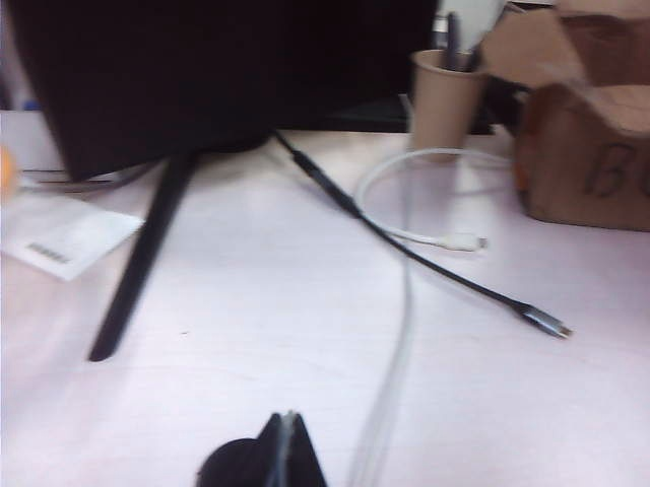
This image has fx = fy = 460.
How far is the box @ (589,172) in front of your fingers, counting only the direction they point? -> 27.6 cm
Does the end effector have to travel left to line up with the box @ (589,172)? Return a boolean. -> False
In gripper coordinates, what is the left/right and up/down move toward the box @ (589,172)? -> 20.3 cm right; 4.5 cm down
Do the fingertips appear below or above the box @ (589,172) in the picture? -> Below
